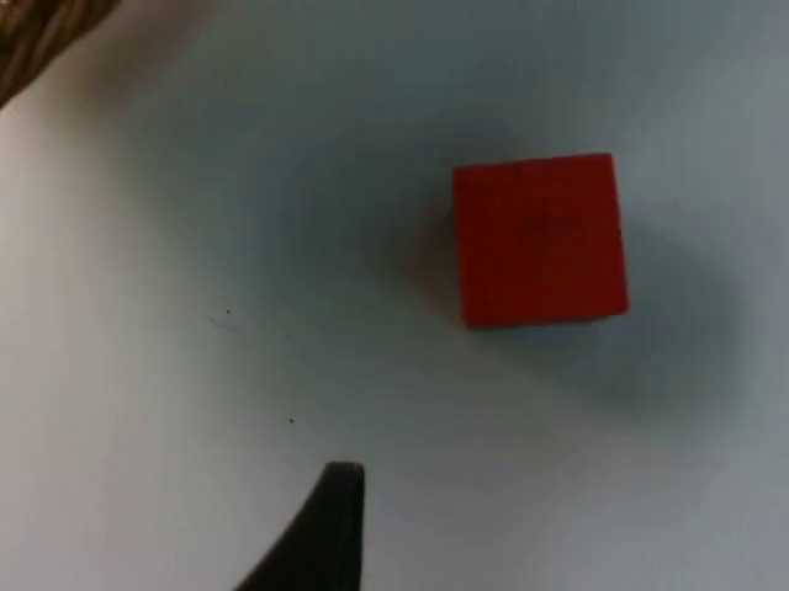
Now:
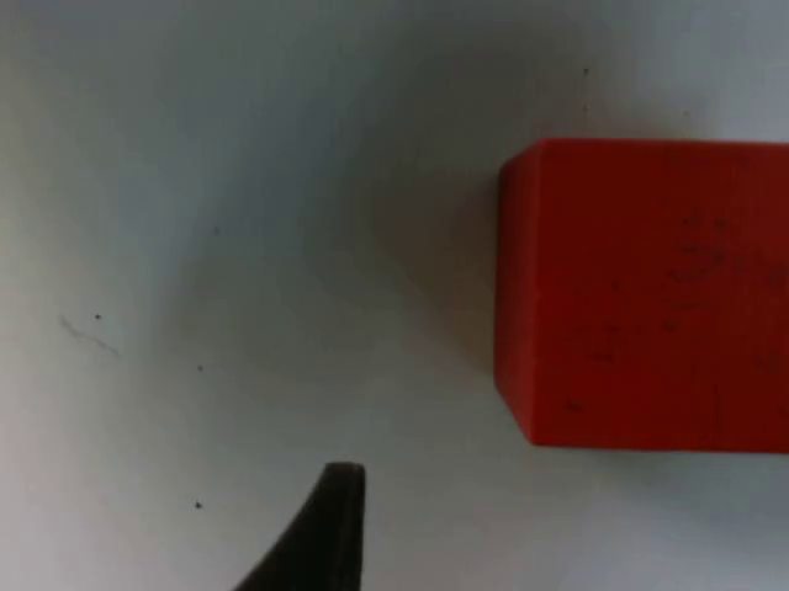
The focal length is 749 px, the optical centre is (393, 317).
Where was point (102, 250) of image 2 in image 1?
[231, 277]
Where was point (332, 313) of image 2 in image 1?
[362, 298]
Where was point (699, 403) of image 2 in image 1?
[542, 289]
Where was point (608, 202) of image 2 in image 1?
[484, 198]
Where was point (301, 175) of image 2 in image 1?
[339, 223]
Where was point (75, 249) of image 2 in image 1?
[216, 278]
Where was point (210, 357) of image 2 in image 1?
[295, 331]
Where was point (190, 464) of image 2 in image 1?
[287, 396]
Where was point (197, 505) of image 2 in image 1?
[290, 420]
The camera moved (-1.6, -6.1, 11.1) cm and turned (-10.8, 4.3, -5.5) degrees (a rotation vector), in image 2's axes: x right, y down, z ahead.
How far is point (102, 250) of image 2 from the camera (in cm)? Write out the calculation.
In image 1: (231, 277)
Lens distortion: small
With the camera's turn undone = (231, 277) rotated by (10.8, -4.3, 5.5) degrees = (177, 111)
Shift in y = 111 - 250 = -139 px
Pixels from centre = 111 - 317 = -206 px
Depth = (focal length · move down - pixels from centre · move ahead) / shift = (749 · (-6.1) - (-206) · 11.1) / (-139) = (-4568.9 - (-2286.6)) / (-139) = -2282.3 / (-139) = 16.4 cm
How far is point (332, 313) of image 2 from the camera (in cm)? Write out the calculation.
In image 1: (362, 298)
Lens distortion: small
With the camera's turn undone = (362, 298) rotated by (10.8, -4.3, 5.5) degrees = (313, 148)
Shift in y = 148 - 313 = -165 px
Pixels from centre = 148 - 317 = -169 px
Depth = (focal length · move down - pixels from centre · move ahead) / shift = (749 · (-6.1) - (-169) · 11.1) / (-165) = (-4568.9 - (-1875.9)) / (-165) = -2693 / (-165) = 16.3 cm
